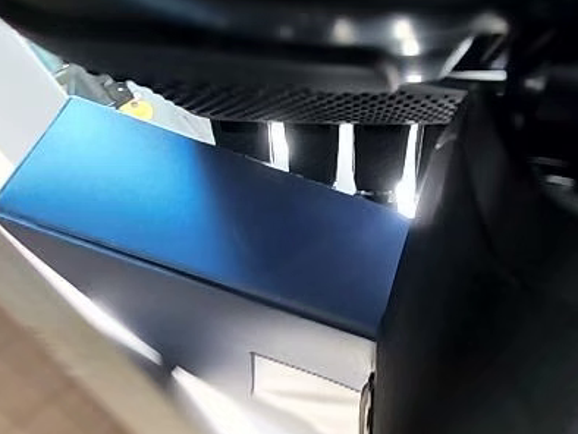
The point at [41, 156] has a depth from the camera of 9.7 cm.
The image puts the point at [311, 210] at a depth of 9.0 cm.
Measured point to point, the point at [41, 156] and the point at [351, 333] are 7.2 cm apart.
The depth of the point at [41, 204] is 9.3 cm.
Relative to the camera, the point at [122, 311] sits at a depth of 11.3 cm.
